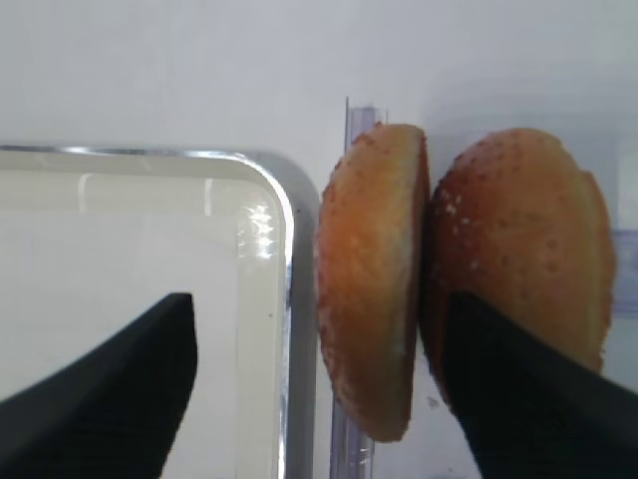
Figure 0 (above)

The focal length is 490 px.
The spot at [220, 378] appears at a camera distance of 22.5 cm.
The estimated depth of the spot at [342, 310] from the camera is 11.3 cm.
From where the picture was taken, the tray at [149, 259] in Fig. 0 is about 22.6 cm away.
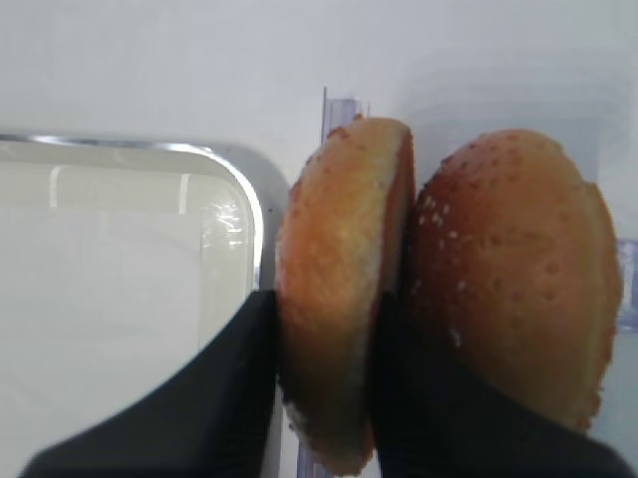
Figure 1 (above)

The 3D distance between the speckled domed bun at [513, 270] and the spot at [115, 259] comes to 16.6 cm.
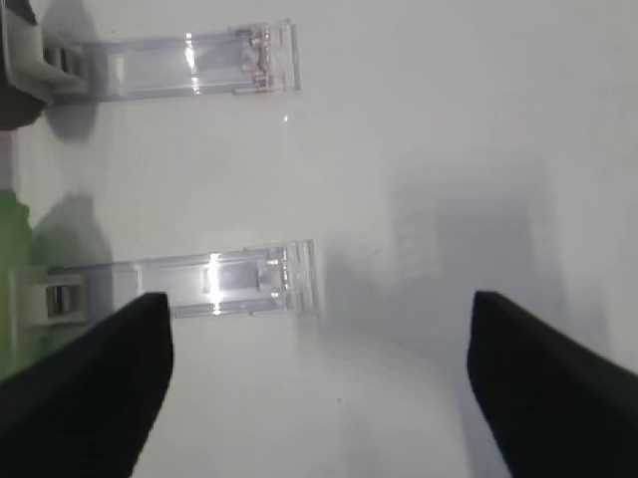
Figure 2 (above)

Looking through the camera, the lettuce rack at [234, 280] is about 27.4 cm away.
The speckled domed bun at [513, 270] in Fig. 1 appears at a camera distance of 9.8 cm.
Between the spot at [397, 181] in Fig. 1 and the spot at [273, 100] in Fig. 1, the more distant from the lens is the spot at [273, 100] in Fig. 1.
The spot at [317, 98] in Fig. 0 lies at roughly 21.4 cm from the camera.
